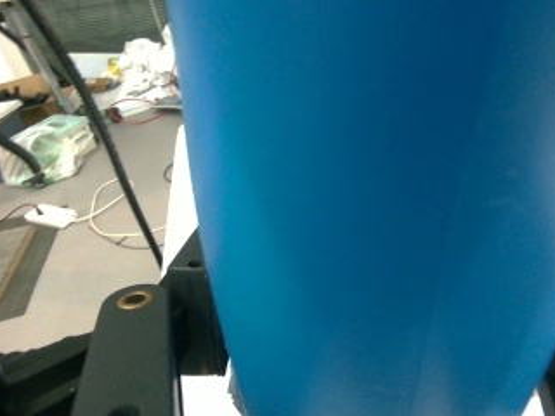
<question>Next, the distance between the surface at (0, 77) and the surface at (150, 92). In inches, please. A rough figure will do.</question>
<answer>40 inches.</answer>
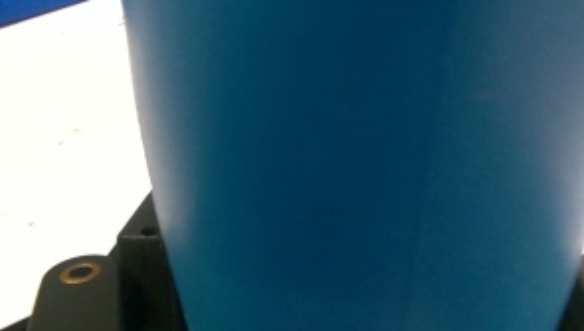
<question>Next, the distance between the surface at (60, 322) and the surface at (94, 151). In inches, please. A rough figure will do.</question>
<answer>6 inches.</answer>
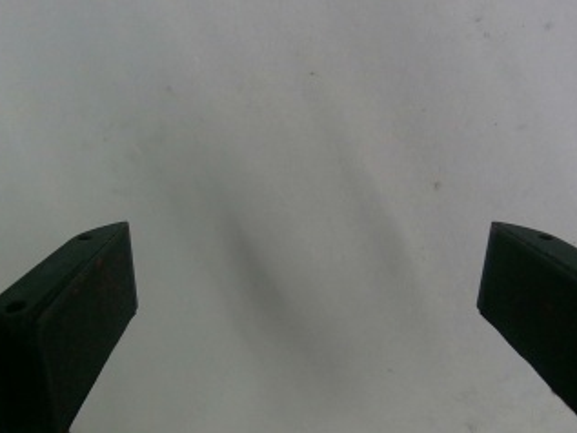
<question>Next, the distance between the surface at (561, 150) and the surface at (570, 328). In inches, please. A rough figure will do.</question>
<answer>4 inches.</answer>
